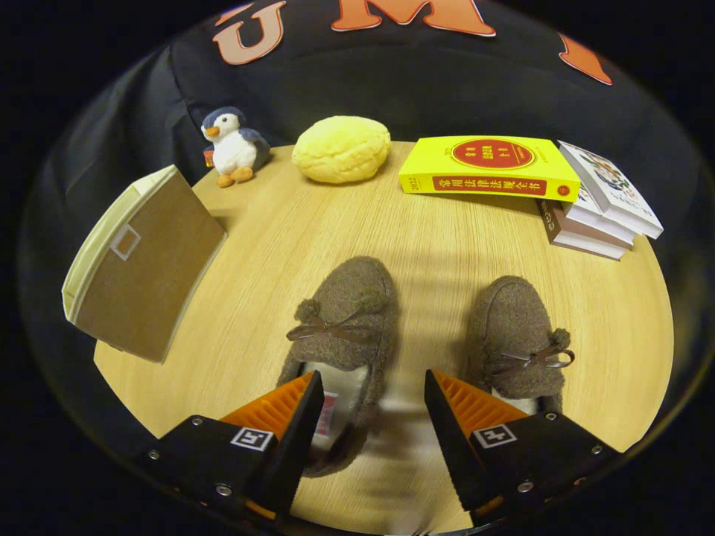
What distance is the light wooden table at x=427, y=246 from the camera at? About 290 mm.
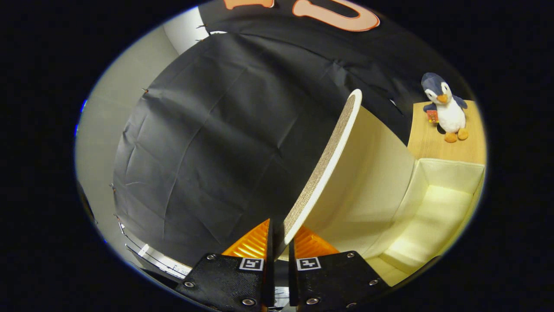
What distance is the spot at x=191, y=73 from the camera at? About 570 mm.
